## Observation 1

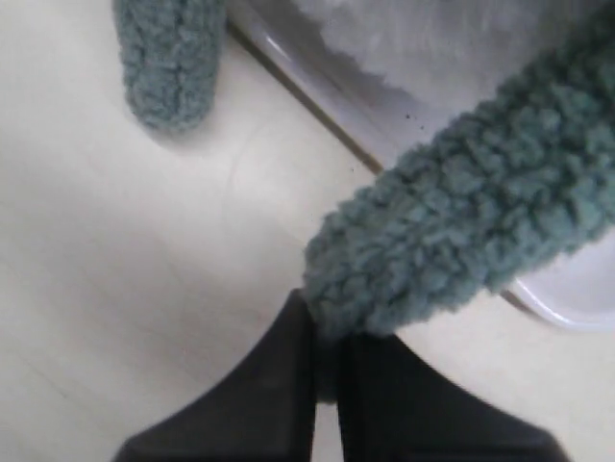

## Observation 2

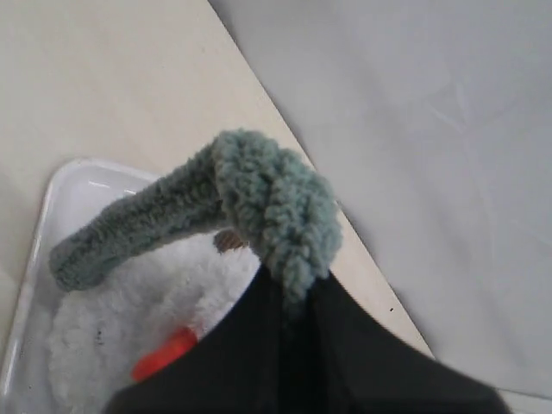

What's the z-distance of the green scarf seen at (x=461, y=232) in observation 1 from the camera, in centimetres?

8.4 cm, roughly.

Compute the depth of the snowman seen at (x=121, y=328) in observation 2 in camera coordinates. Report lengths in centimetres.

Estimated at 24.0 cm.

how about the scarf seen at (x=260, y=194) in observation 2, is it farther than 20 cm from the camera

No

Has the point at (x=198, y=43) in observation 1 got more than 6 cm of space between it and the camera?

Yes

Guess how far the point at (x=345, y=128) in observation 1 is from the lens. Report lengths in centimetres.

About 15.8 cm.

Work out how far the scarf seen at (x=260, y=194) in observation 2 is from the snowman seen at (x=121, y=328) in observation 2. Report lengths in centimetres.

Close to 16.7 cm.

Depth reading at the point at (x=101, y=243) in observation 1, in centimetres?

Looks like 14.8 cm.

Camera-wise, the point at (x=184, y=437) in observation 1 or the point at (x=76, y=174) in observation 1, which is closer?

The point at (x=184, y=437) in observation 1 is closest.

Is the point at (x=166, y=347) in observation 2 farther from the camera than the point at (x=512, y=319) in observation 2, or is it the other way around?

The point at (x=512, y=319) in observation 2 lies farther out.

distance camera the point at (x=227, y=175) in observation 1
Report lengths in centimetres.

I'd estimate 15.4 cm.

